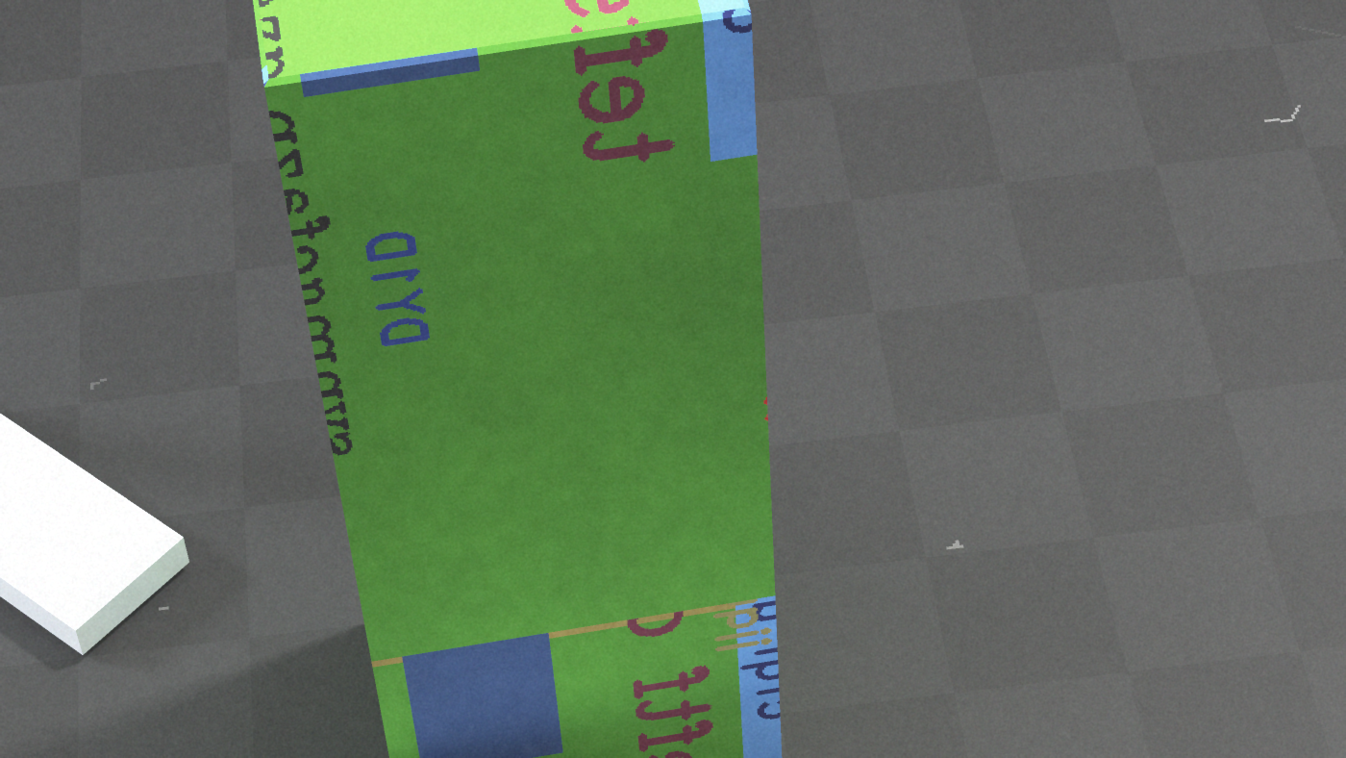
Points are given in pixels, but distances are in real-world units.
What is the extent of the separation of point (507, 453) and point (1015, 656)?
0.155 m

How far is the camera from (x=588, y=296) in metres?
0.537

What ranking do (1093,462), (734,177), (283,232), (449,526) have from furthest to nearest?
1. (283,232)
2. (1093,462)
3. (449,526)
4. (734,177)

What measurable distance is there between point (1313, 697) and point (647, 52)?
9.27 inches

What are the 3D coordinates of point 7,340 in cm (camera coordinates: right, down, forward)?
(-14.5, -0.8, 74.6)

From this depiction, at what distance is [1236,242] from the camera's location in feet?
2.453

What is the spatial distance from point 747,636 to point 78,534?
0.159 meters

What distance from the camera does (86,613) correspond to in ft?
2.232

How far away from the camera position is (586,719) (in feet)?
2.027

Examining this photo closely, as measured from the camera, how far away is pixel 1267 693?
66.7 cm

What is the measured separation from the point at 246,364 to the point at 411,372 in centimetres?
20.1

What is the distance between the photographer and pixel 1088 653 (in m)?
0.675

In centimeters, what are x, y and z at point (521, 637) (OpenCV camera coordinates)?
(-2.6, 4.5, 59.7)

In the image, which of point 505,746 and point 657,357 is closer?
point 657,357

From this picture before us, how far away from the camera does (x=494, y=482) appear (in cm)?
56.6

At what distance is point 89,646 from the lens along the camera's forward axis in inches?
26.98

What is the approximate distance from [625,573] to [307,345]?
0.172 m

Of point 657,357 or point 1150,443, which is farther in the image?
point 1150,443

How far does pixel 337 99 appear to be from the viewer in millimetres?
498

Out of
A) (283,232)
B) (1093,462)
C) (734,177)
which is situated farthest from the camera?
(283,232)

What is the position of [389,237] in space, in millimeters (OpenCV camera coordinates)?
(-43, -22, 520)

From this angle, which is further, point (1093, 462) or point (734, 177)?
point (1093, 462)

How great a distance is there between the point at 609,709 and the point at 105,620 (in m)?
0.123
